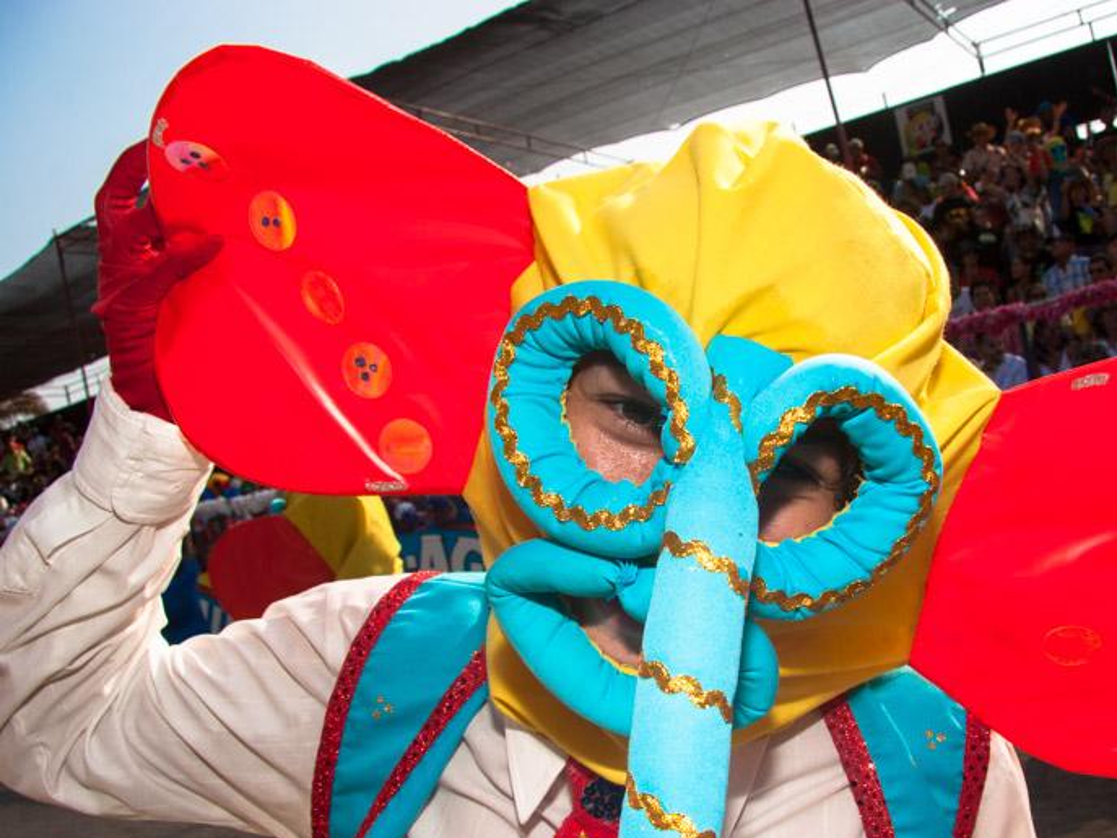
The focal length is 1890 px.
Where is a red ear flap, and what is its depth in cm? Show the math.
Pixel: (330, 279)
Endpoints: (252, 48), (402, 490)
Apparent size = √((402 - 252)² + (490 - 48)²) = 467 px
True size ≈ 19.3 cm
Distance = focal length × true size / apparent size = 1890 × 19.3 / 467 = 78.1 cm
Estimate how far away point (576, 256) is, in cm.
69.6
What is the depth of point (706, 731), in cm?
55.9
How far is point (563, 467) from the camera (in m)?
0.630
